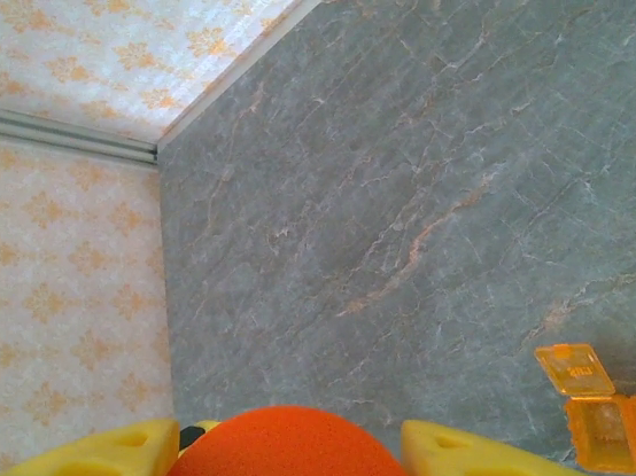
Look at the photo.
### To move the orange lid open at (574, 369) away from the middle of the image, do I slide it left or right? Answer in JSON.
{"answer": "right"}

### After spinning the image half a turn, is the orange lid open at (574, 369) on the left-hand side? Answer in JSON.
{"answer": "yes"}

